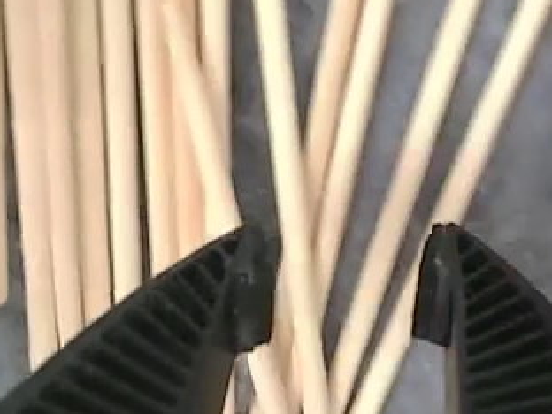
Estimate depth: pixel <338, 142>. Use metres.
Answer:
0.161 m
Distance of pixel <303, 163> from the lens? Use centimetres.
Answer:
16.5 cm
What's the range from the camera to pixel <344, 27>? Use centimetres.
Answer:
15.4 cm
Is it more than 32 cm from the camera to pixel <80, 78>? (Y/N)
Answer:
N
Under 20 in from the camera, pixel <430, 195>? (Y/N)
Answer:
Y
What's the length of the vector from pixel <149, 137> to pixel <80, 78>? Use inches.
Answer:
0.7 in
